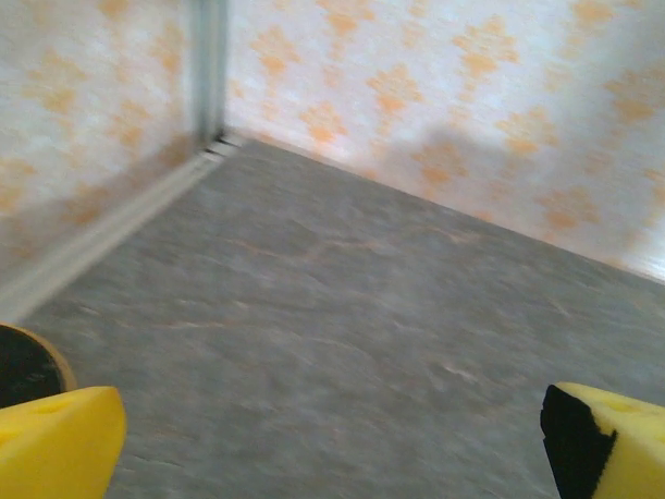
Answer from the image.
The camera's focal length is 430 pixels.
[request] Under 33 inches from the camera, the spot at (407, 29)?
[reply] Yes
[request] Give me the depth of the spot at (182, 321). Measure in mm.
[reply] 305
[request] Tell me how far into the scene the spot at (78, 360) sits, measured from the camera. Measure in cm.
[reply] 26.8
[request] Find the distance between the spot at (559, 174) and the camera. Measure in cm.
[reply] 43.8
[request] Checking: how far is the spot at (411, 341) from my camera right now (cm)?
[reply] 33.0
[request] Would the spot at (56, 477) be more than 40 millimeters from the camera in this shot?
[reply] Yes
